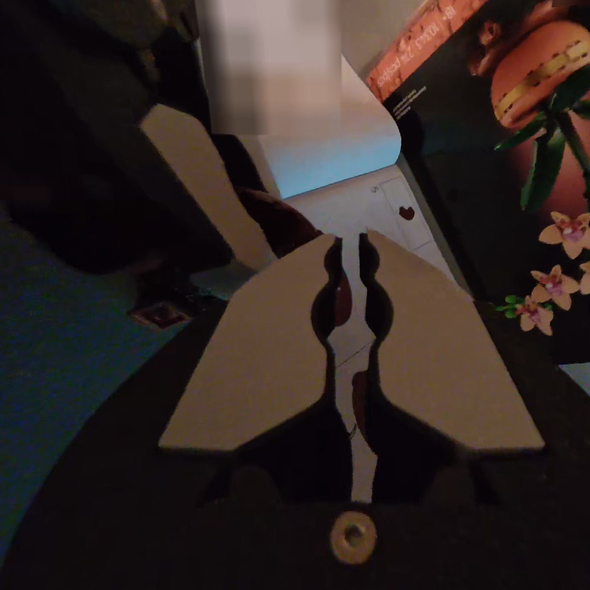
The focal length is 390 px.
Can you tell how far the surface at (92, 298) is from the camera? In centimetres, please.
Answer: 17.8cm
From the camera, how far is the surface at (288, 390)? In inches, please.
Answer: 3.0in
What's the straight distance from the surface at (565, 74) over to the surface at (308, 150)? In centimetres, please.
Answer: 15.3cm
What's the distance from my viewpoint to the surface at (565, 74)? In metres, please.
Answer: 0.187m
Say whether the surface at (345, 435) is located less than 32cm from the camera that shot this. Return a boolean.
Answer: true
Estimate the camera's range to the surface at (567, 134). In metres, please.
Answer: 0.198m
